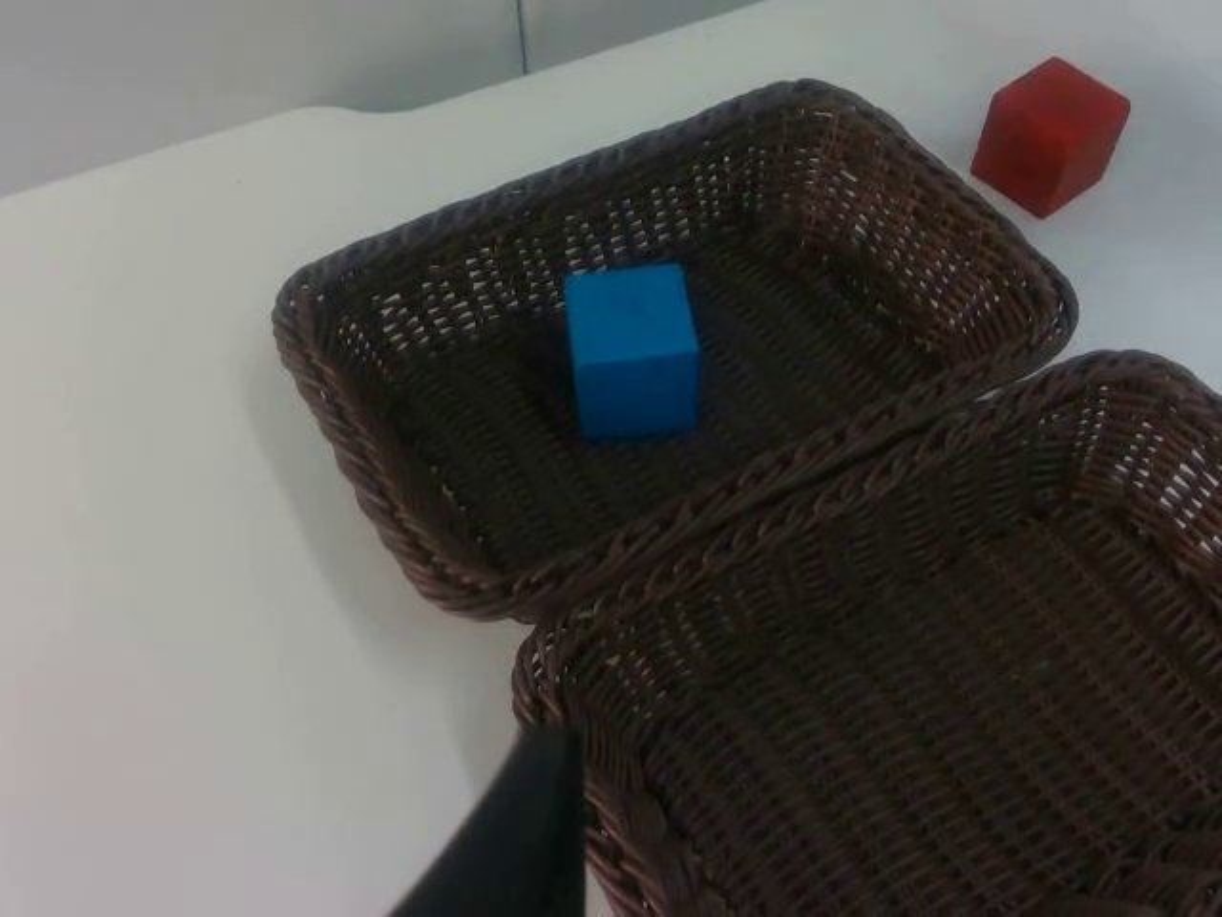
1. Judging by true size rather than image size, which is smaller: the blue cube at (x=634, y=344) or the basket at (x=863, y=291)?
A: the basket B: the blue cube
B
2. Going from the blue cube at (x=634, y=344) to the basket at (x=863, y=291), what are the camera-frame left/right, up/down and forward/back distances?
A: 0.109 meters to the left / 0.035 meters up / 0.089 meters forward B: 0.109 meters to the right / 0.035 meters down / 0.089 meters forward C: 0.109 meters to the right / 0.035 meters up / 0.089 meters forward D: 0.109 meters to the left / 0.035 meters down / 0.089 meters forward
C
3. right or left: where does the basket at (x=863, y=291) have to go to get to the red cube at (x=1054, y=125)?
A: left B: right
B
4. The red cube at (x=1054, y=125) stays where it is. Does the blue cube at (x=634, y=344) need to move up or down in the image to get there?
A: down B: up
B
